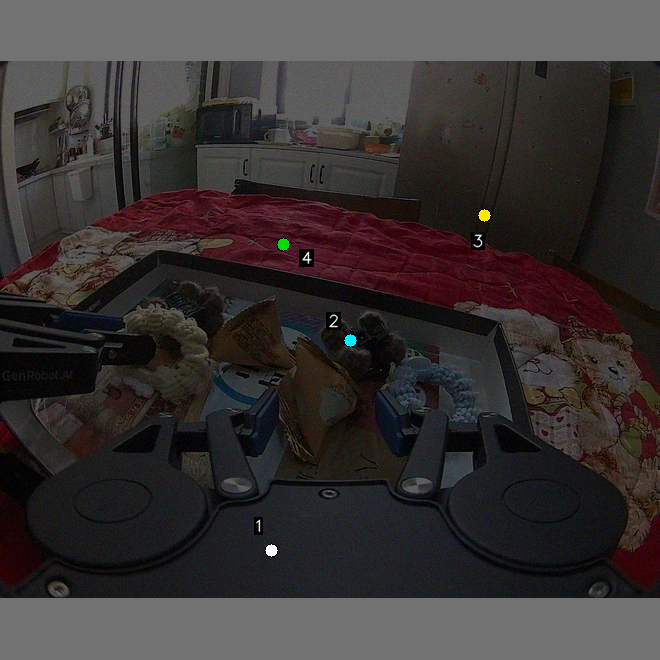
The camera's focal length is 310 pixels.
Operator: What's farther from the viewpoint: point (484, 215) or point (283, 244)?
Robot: point (484, 215)
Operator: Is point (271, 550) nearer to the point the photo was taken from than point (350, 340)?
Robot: Yes
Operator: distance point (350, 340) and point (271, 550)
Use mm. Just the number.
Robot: 157
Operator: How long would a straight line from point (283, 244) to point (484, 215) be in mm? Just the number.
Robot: 1105
